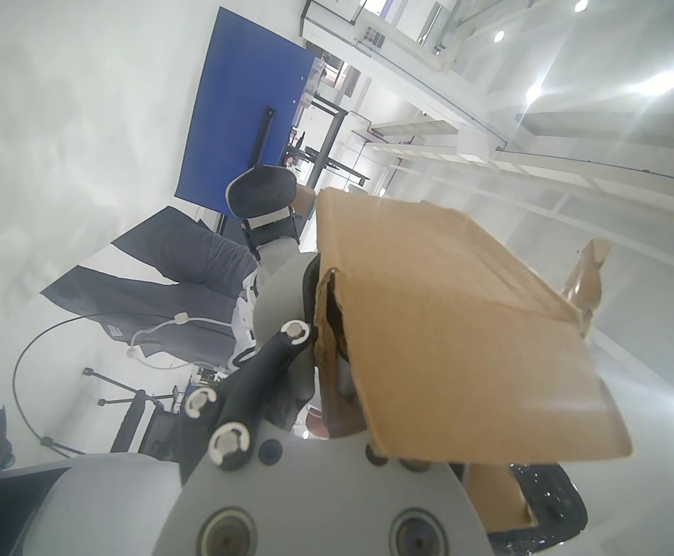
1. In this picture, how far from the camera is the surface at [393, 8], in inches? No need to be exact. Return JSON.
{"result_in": 182}
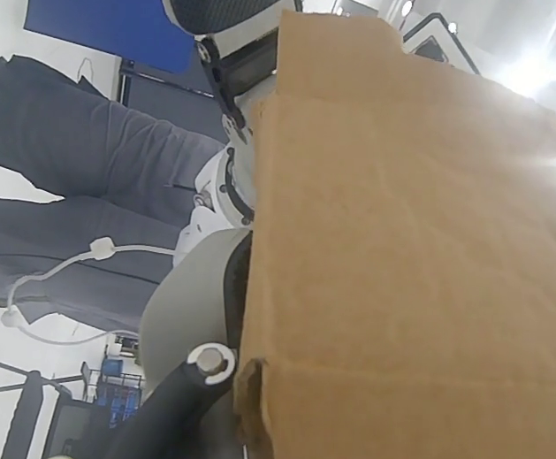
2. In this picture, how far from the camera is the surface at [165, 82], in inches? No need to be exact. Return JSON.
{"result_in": 157}
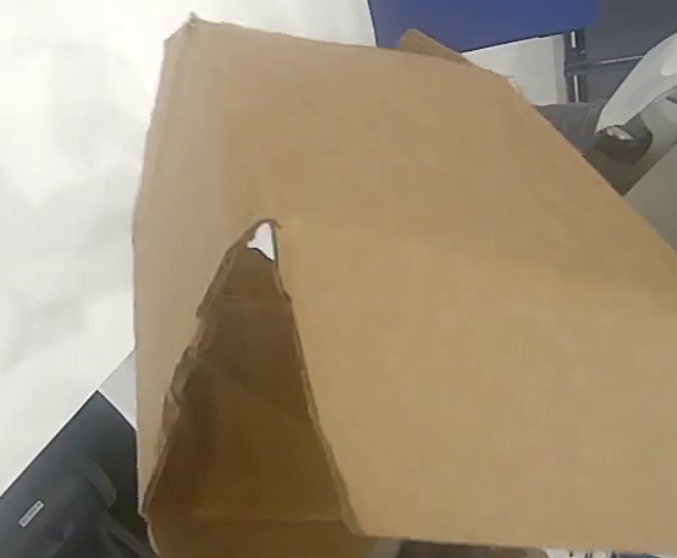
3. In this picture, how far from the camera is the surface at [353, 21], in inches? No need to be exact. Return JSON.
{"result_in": 24}
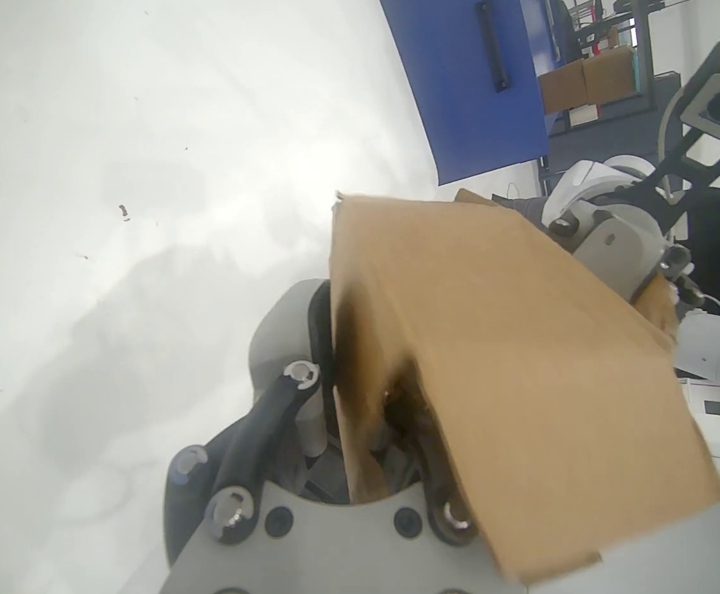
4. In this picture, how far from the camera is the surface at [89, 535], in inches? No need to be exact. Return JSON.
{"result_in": 7}
